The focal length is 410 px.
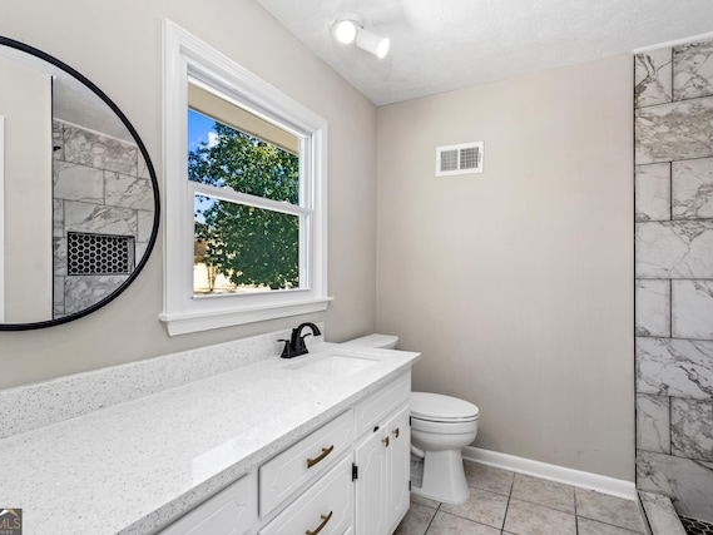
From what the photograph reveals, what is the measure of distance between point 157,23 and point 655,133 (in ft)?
8.24

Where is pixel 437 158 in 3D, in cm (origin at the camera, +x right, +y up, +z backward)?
(56, 75, -284)

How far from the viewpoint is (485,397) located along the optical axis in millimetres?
2707

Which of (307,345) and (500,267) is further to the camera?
(500,267)

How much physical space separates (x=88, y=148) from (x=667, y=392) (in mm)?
2908

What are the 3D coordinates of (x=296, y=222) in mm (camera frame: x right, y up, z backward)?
(-344, 256, -2308)

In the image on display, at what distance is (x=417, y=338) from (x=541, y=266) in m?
0.95

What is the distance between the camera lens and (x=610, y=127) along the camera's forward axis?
2402 mm

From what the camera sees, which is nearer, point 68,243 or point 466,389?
point 68,243

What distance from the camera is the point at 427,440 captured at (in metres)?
2.26

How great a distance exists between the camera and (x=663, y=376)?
228 cm

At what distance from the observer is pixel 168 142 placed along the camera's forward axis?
1.48 metres

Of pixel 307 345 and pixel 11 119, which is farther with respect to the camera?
pixel 307 345

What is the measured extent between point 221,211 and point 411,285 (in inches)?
61.3

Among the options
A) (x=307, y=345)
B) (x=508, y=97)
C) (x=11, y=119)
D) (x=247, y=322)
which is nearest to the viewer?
(x=11, y=119)

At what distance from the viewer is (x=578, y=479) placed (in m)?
2.45

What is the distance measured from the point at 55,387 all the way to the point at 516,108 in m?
2.75

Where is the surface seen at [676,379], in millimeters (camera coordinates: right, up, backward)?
(1714, -600, -2247)

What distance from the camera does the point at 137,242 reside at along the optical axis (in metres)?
1.35

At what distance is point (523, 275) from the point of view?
8.56 feet

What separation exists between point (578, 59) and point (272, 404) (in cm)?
253

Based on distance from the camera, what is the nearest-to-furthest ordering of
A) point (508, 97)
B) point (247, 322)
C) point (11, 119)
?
point (11, 119) < point (247, 322) < point (508, 97)

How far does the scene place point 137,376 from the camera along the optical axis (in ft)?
4.36
